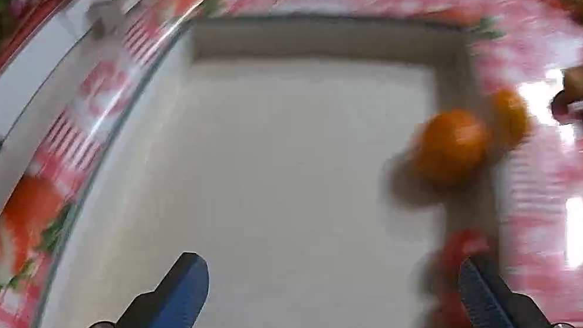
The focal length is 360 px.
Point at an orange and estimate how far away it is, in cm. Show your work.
Position in the image: (454, 140)
Edge pixels: (439, 184), (464, 110)
Apparent span = √((464 − 439)² + (184 − 110)²) = 78 px
Physical span ≈ 4.0 cm
Distance = focal length × physical span ÷ apparent span = 360 × 4.0 ÷ 78 = 18.5 cm
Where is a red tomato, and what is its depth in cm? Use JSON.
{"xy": [461, 243], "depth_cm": 15.0}
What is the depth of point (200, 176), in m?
0.202
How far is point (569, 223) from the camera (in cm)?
17.0
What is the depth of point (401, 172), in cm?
19.6
